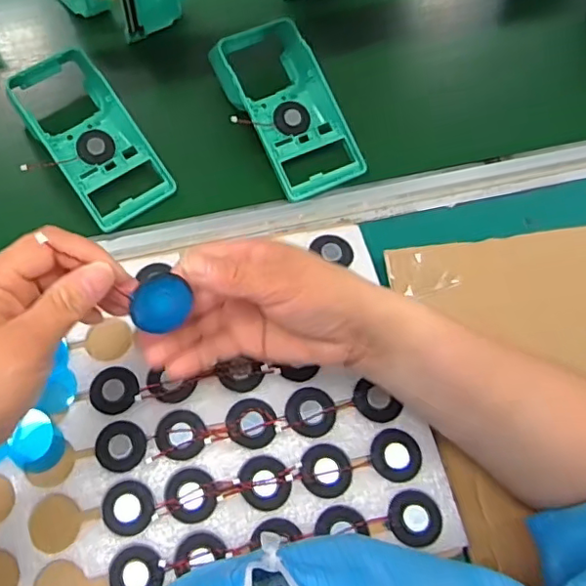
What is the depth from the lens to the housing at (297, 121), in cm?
53.3
